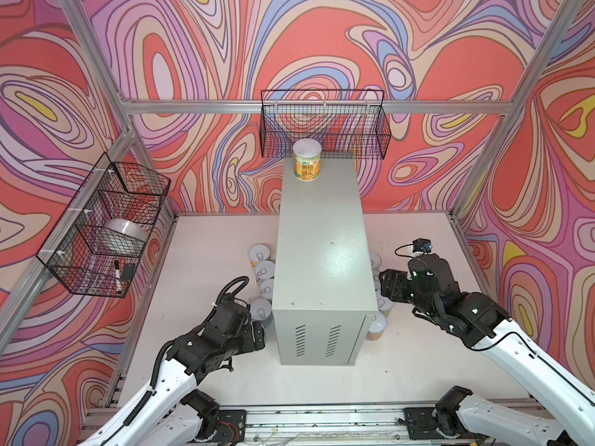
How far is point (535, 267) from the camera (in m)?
0.849
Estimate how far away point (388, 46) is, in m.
0.829
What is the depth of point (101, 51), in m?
0.798
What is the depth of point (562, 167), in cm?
76.4
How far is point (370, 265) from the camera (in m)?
0.652
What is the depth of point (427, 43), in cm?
82.7
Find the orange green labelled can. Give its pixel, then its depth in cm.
(375, 333), 85.2 cm
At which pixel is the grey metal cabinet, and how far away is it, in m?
(324, 302), 0.588 m
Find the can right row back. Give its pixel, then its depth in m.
(376, 261), 1.014 m
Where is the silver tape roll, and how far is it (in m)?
(123, 236), 0.715 m
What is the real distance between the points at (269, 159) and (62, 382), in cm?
86.4
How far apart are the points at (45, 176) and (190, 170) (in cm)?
49.7
